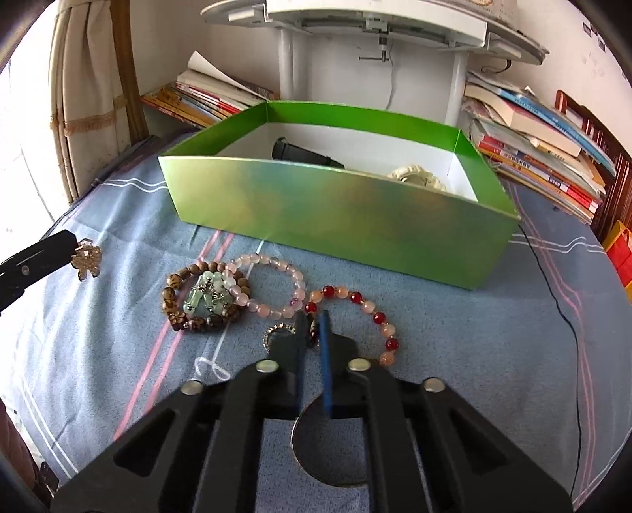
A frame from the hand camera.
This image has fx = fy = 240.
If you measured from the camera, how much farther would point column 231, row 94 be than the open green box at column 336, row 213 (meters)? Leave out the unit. 0.204
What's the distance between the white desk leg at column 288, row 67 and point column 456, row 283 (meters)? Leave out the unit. 0.474
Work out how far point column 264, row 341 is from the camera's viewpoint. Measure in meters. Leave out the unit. 0.138
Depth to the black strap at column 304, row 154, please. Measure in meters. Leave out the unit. 0.268
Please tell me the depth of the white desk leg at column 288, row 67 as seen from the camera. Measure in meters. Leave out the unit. 0.373
